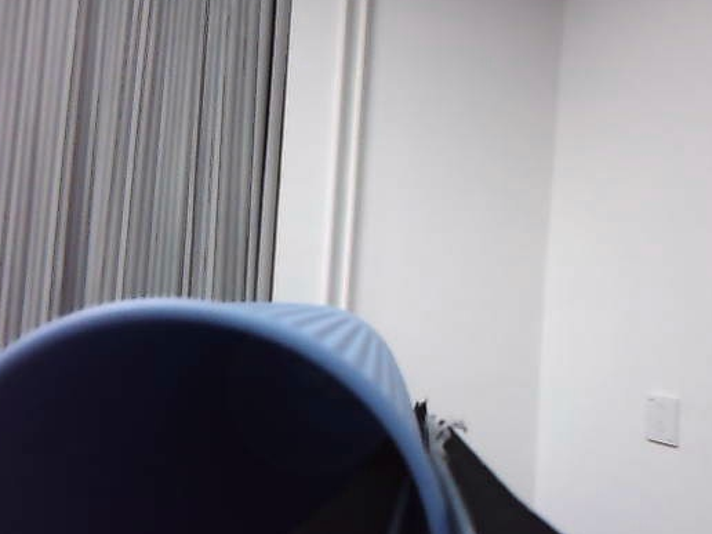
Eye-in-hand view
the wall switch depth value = 1.27 meters
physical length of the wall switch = 0.10 meters
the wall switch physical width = 0.07 meters
